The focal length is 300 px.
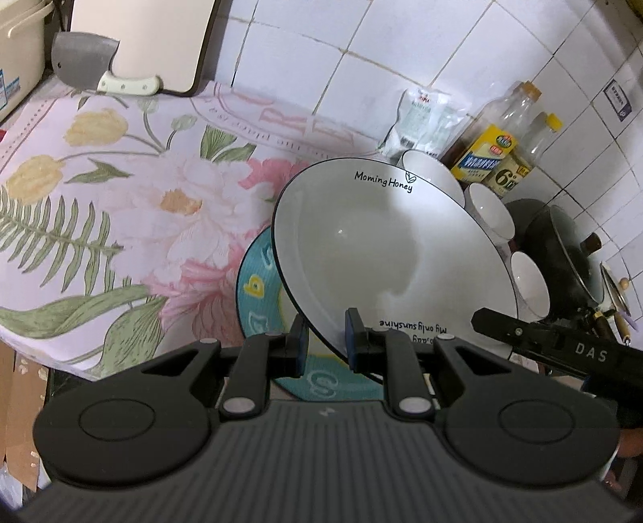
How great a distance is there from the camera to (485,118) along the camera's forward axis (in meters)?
0.426

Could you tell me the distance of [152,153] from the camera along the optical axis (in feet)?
1.019

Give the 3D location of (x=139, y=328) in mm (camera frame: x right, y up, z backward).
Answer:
(-161, -72, -216)

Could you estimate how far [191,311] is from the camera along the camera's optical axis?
245 millimetres

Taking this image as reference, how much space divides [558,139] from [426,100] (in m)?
0.328

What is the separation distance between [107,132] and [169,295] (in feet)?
0.824

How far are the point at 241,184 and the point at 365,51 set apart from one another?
276 millimetres

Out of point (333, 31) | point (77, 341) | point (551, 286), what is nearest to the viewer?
point (77, 341)

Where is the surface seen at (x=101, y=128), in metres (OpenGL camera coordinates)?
(-0.301, 0.159, -0.295)

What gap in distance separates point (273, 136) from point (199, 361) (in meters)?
0.383

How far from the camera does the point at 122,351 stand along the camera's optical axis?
0.655 ft

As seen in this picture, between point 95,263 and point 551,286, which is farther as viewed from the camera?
point 551,286

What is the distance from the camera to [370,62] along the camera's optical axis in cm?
39.6

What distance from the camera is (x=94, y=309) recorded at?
20.4 centimetres

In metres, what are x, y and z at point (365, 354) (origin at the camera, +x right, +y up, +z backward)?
(0.014, -0.038, -0.099)

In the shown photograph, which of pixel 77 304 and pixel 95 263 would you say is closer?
pixel 77 304

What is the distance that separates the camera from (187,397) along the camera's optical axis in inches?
2.32

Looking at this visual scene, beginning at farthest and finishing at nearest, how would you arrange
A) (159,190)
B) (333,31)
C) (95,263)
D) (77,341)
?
(333,31) → (159,190) → (95,263) → (77,341)

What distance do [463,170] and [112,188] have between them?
0.534 meters

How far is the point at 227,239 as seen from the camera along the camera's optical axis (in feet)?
0.972

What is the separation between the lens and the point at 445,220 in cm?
24.4

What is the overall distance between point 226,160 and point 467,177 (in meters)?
0.409

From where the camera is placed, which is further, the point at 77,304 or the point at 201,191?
the point at 201,191
